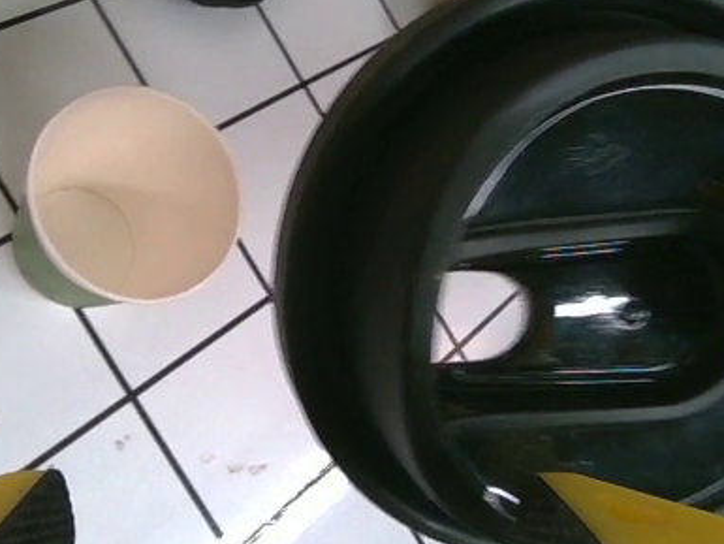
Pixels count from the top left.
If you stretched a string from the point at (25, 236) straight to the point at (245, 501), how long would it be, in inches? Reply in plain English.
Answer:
The actual distance between the point at (25, 236) and the point at (245, 501) is close to 7.2 in.
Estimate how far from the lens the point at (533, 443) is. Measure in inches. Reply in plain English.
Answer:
From where the picture was taken, the point at (533, 443) is about 4.1 in away.
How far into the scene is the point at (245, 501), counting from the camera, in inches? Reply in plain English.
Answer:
The range from the camera to the point at (245, 501) is 15.7 in.
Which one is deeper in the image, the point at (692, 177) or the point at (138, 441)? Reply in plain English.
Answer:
Of the point at (138, 441) and the point at (692, 177), the one farther from the camera is the point at (138, 441).
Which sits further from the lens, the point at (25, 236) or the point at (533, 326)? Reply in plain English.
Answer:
Depth comparison of the point at (533, 326) and the point at (25, 236): the farther is the point at (25, 236).
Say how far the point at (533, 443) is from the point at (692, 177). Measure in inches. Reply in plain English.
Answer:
A straight line from the point at (533, 443) to the point at (692, 177) would be 1.6 in long.
